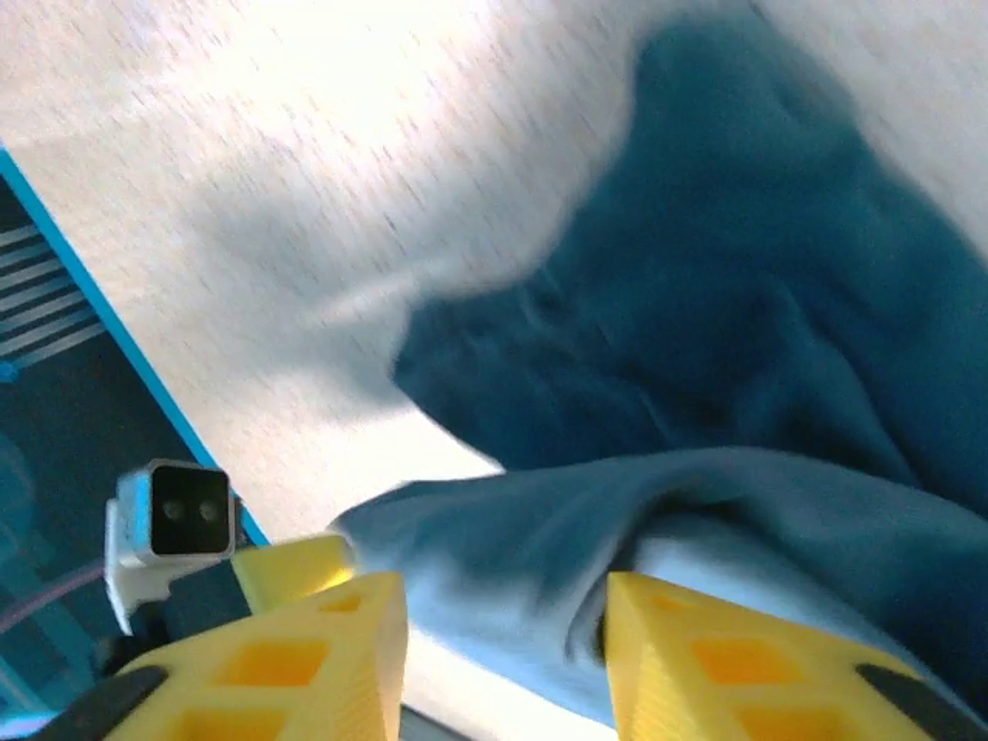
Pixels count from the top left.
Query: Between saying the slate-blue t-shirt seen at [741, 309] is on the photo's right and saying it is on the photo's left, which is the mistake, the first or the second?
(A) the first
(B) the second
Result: B
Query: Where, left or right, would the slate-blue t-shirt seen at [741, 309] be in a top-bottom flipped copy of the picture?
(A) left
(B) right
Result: B
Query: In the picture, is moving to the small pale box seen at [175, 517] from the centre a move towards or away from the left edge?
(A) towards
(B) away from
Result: A
